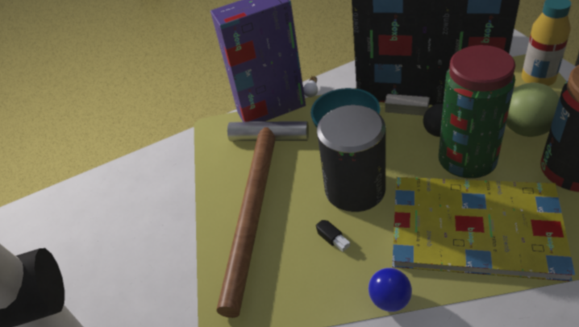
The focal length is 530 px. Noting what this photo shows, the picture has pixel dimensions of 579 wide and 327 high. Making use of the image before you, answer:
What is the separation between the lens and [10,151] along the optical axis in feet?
6.810

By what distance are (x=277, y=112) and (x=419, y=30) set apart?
0.741 ft

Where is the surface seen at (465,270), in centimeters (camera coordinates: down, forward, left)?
(11.1, 55.8, -18.3)

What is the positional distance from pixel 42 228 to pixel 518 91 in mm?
625

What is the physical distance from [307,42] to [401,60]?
5.482 feet

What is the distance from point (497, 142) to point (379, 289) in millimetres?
224

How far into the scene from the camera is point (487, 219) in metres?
0.587

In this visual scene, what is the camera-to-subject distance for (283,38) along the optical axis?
0.684 meters

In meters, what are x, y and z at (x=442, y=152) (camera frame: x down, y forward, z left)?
(-0.013, 0.642, -0.184)

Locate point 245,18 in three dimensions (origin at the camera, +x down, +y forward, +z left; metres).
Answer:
(-0.178, 0.643, 0.054)

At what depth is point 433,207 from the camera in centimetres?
60.7

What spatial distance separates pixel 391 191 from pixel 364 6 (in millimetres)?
230

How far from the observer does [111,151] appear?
6.557ft

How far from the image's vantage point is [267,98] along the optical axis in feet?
2.422

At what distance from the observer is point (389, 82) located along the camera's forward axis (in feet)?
2.395

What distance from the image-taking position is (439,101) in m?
0.732

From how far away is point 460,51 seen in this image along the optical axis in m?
0.574
